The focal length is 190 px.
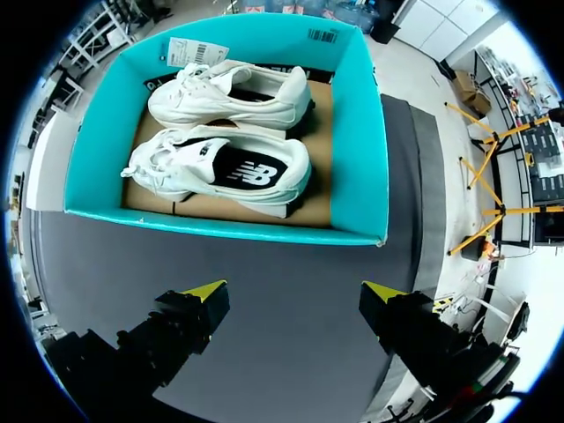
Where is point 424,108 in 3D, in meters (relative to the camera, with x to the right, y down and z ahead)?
(1.197, -1.003, 1.186)

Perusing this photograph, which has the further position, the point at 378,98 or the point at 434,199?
the point at 434,199

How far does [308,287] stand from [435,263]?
28.6 cm

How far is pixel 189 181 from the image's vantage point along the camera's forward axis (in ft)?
0.539

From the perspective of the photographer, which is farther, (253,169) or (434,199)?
(434,199)

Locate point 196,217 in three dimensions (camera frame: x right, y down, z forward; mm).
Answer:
(-154, 0, 259)

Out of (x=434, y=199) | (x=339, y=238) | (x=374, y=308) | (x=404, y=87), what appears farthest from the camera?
(x=404, y=87)

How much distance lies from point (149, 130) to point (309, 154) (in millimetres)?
317

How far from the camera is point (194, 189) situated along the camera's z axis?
17.7cm

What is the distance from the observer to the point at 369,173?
6.20 inches

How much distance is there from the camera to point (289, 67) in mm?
243

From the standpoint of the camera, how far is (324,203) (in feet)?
0.906

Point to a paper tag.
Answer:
(196, 53)

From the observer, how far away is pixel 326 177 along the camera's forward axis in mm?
278

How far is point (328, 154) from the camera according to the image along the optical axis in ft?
0.915

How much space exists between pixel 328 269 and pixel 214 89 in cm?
29.8

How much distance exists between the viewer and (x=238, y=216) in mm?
266

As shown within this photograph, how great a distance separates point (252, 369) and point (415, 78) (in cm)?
237.5
